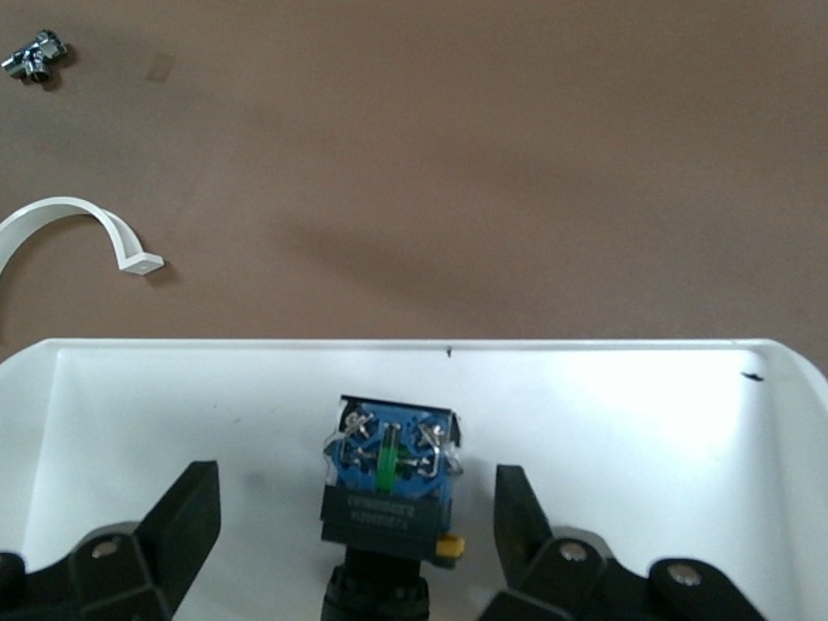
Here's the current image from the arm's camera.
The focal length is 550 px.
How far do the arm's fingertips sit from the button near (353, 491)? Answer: 0.4 inches away.
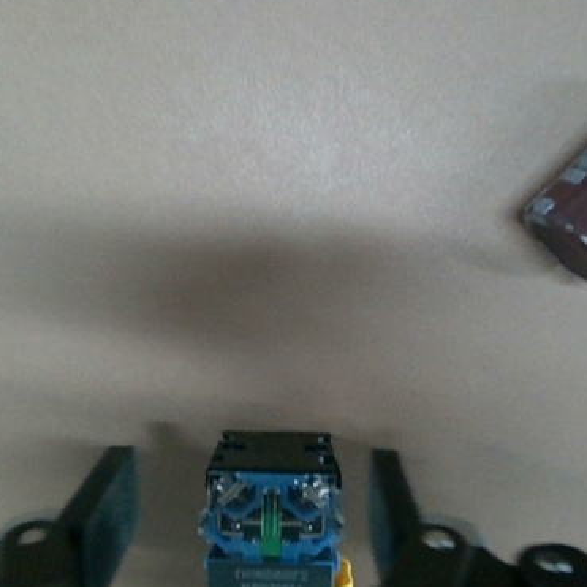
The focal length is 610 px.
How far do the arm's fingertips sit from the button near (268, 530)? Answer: 0.6 inches away.
